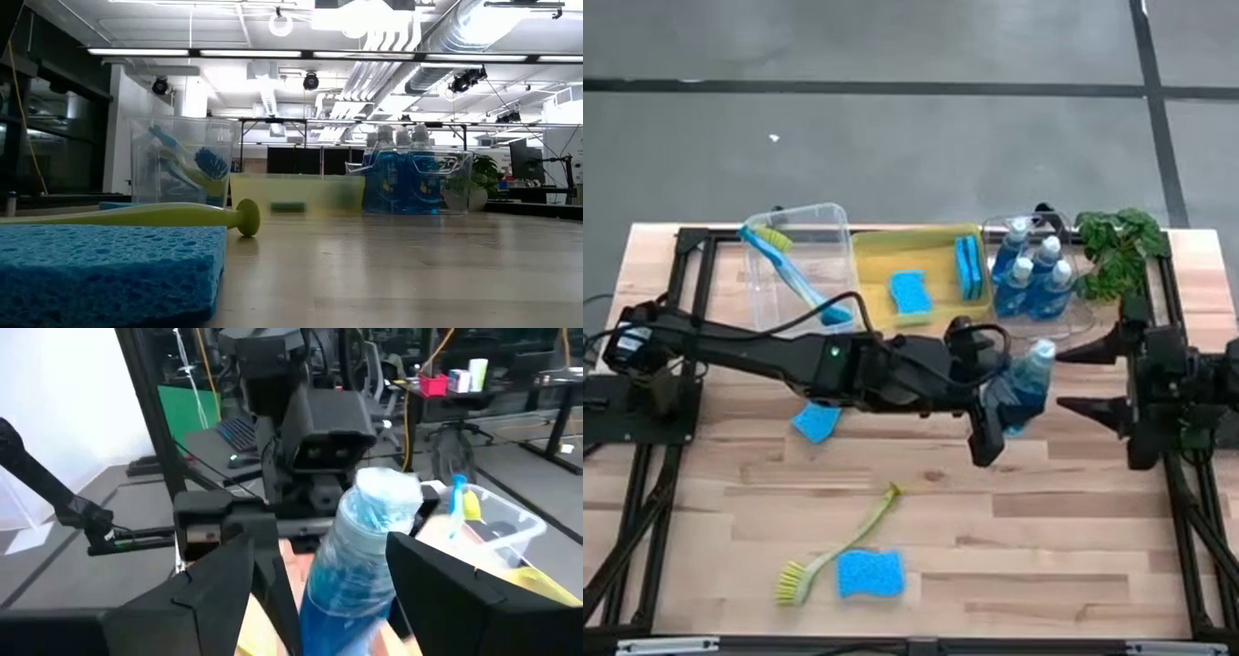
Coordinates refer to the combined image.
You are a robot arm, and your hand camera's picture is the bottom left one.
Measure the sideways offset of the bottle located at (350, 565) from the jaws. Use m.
Right 0.012 meters.
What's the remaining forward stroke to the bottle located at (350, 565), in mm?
About 11 millimeters.
